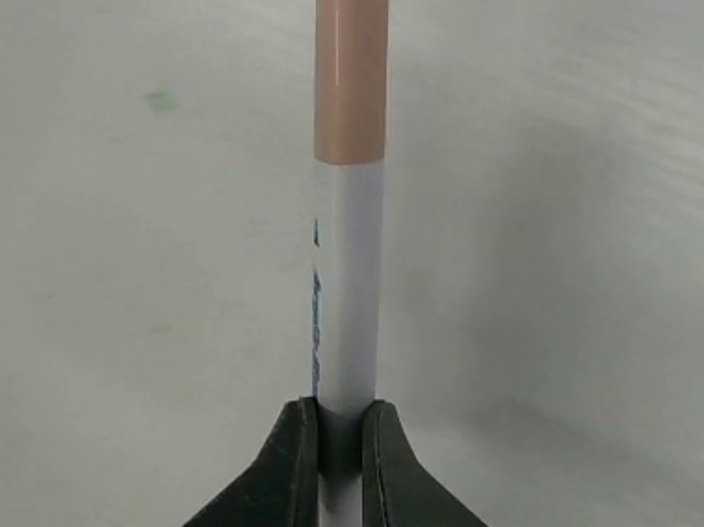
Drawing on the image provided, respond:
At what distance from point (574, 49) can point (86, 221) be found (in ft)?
0.48

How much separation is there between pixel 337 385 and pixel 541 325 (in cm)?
7.6

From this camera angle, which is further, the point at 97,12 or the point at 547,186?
the point at 97,12

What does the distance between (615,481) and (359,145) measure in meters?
0.12

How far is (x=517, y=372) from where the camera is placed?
0.630 ft

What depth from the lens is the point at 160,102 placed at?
212 mm

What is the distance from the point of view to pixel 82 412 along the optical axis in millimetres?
234

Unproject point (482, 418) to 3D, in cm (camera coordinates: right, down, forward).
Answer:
(3.5, 4.2, 19.6)

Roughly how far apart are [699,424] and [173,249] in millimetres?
151

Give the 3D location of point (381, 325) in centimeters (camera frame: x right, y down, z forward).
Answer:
(0.8, 1.7, 20.1)

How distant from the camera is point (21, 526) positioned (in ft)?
0.81

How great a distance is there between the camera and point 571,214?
7.22 inches

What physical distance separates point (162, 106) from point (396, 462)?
14.4 centimetres

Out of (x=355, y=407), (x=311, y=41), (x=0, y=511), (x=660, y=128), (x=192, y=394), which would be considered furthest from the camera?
(x=0, y=511)

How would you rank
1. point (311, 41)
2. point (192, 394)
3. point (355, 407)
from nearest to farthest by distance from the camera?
point (355, 407), point (311, 41), point (192, 394)

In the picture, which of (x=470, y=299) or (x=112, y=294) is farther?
(x=112, y=294)

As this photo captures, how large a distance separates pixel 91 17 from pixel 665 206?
16.7cm

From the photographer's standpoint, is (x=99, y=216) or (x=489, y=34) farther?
(x=99, y=216)

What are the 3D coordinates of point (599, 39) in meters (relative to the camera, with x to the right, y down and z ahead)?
(0.059, -0.053, 0.177)

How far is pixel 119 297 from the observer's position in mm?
224

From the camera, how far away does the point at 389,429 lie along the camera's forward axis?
0.393ft

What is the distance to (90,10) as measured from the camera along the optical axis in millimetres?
214

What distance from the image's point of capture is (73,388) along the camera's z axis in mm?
233
